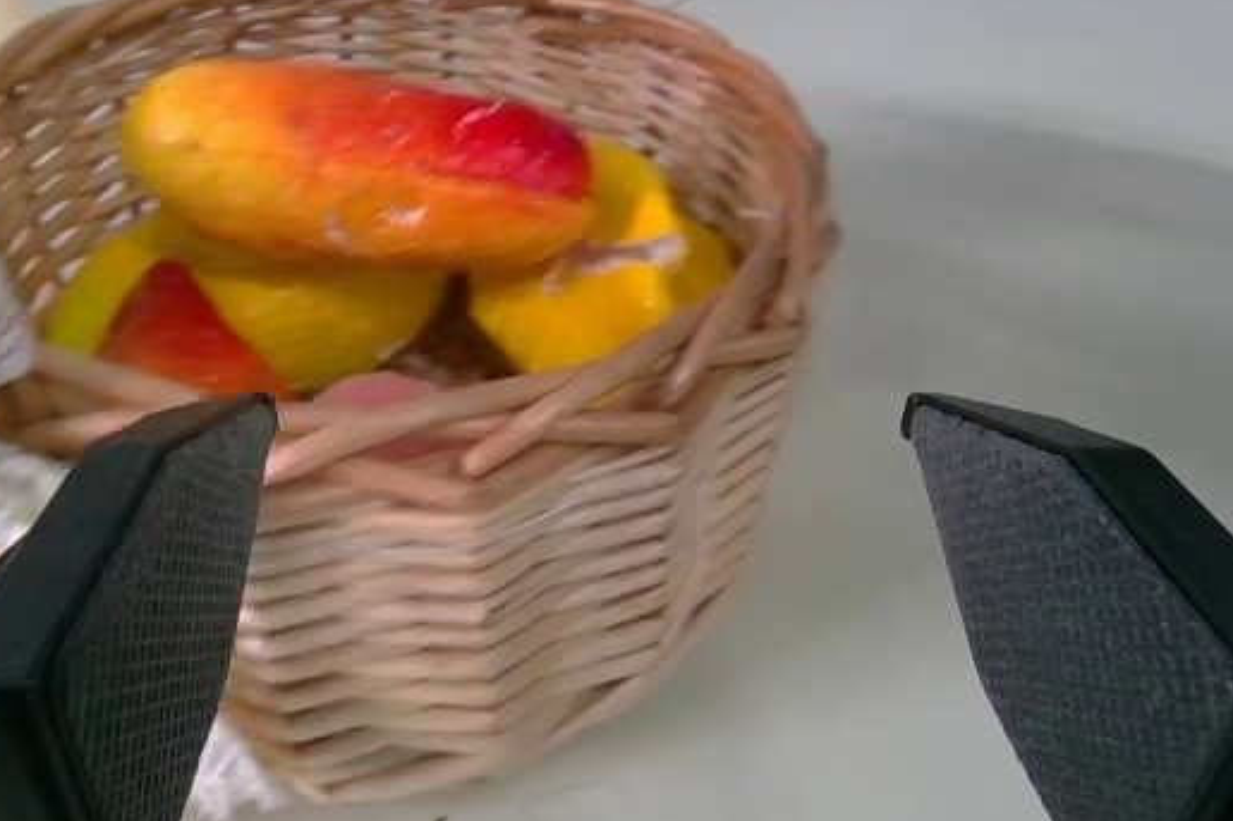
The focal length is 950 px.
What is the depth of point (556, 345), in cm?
22.1
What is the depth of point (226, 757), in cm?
17.4
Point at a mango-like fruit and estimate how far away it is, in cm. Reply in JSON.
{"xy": [295, 161], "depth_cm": 21.2}
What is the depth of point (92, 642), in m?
0.064
